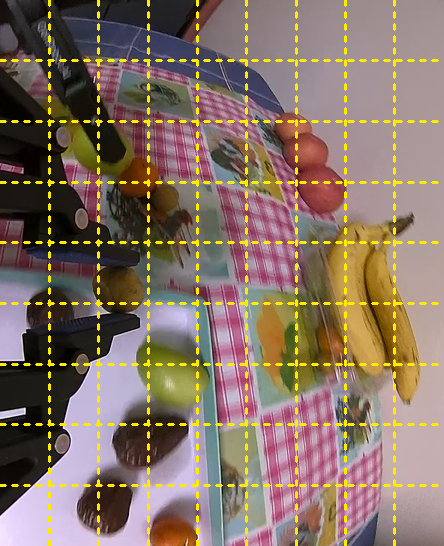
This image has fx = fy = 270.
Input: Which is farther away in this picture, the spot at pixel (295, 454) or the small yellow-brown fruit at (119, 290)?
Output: spot at pixel (295, 454)
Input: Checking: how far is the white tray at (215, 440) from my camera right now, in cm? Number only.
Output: 15.8
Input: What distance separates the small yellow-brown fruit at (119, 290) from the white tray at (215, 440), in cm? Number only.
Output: 12.4
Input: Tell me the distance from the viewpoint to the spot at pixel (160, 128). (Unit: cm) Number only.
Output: 29.5
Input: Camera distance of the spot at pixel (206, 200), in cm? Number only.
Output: 27.8
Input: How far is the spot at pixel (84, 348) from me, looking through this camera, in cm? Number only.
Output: 7.5
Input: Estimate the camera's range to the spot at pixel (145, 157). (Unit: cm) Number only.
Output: 26.5
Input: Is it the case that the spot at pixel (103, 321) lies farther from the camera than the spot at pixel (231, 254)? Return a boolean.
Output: false
